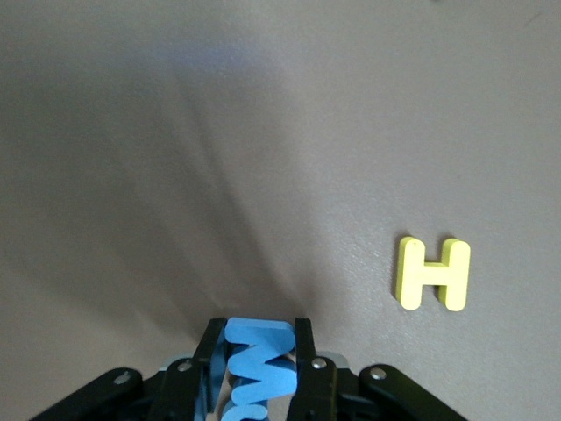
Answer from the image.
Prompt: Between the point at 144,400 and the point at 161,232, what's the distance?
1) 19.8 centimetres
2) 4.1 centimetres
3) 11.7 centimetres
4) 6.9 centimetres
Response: 4) 6.9 centimetres

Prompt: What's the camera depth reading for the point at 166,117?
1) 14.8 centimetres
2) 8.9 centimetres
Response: 1) 14.8 centimetres

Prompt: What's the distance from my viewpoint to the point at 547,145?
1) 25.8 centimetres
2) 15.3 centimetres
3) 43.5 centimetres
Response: 2) 15.3 centimetres

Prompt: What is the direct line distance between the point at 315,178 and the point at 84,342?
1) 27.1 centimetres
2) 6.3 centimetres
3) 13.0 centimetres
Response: 3) 13.0 centimetres

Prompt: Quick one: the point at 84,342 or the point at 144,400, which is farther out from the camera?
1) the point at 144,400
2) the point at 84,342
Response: 2) the point at 84,342

